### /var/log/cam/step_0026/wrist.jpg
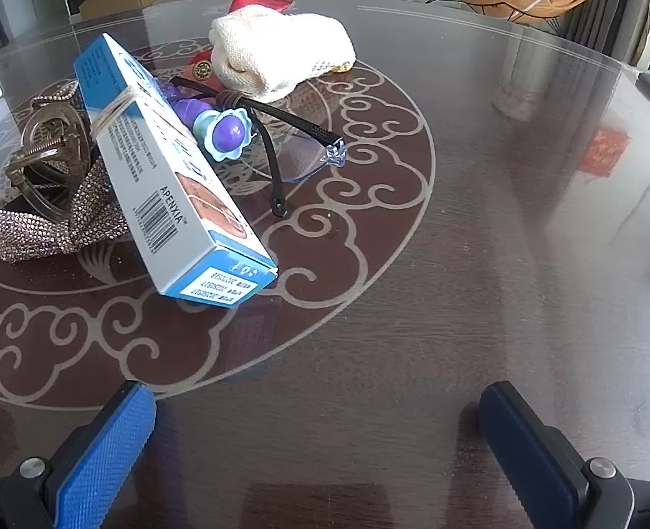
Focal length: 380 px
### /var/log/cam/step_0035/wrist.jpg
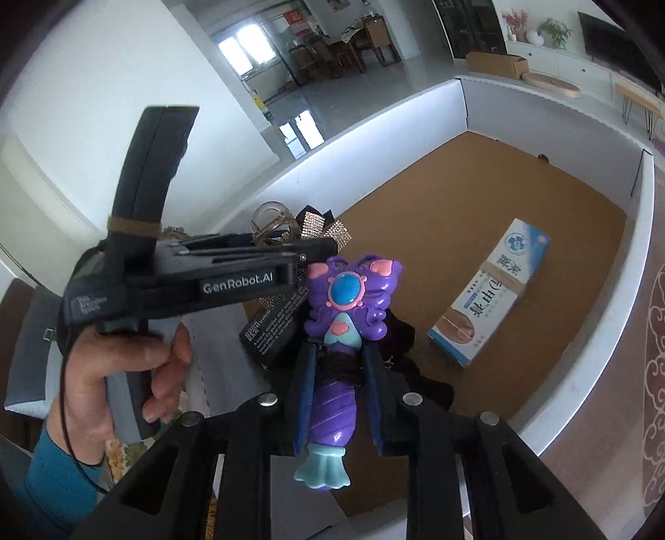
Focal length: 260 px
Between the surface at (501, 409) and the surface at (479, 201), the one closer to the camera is the surface at (501, 409).
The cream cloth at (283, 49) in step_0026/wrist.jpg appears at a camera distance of 19.1 centimeters.
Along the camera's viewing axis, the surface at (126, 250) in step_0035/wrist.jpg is 7.5 centimeters out.
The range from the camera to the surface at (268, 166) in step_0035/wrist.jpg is 174.6 centimeters.
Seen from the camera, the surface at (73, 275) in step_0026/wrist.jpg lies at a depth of 14.2 centimeters.
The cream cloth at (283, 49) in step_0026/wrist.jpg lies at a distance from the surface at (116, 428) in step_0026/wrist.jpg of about 19.9 centimeters.
